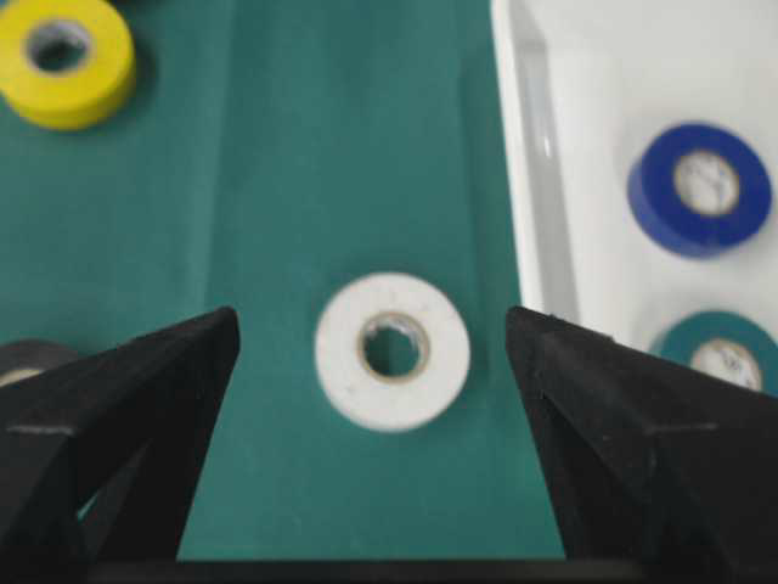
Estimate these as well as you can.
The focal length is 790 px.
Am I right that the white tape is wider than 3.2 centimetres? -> yes
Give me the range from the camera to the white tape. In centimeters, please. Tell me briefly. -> Depth: 39.6 centimetres.
